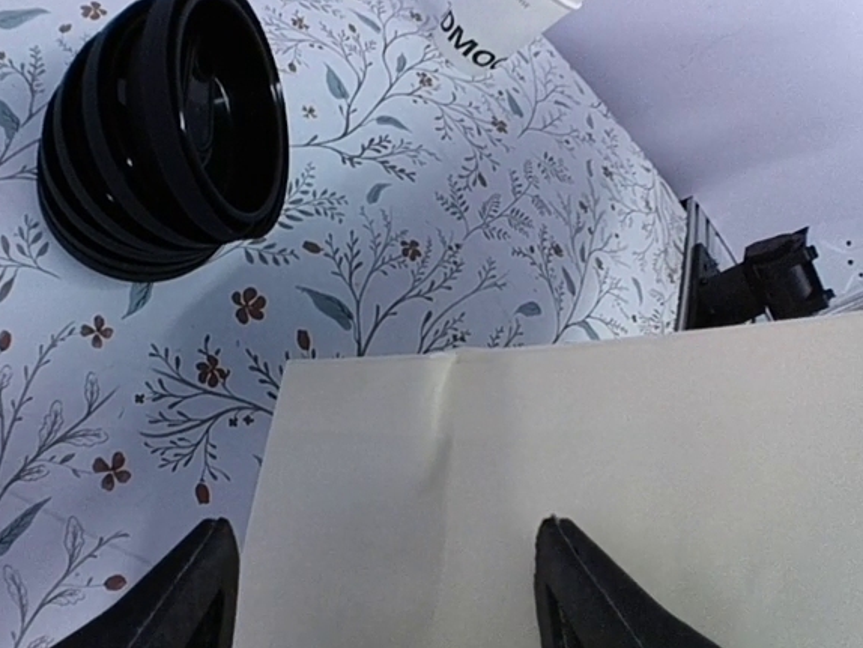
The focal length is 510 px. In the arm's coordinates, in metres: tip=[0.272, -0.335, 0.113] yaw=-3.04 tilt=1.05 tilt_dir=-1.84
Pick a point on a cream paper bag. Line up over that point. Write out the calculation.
Cream paper bag: at (705, 453)
Where the gripper would land: (233, 539)
Error right in the image ≈ 0.047 m
Error up in the image ≈ 0.012 m
Image right, in the arm's axes = (cos(yaw), sin(yaw)) = (cos(-3.04), sin(-3.04)) = (-0.995, -0.101)
Image up, in the arm's axes = (-sin(yaw), cos(yaw)) = (0.101, -0.995)
Move = error right × image right + error up × image up = 0.047 × (-0.995, -0.101) + 0.012 × (0.101, -0.995) = (-0.046, -0.017) m
Goal = tip + move = (0.272, -0.335) + (-0.046, -0.017) = (0.226, -0.352) m
Length of the move = √((-0.046)² + (-0.017)²) = 0.049 m
Lined up to begin with (within 0.02 m)? 0.049 ≥ 0.02, so no
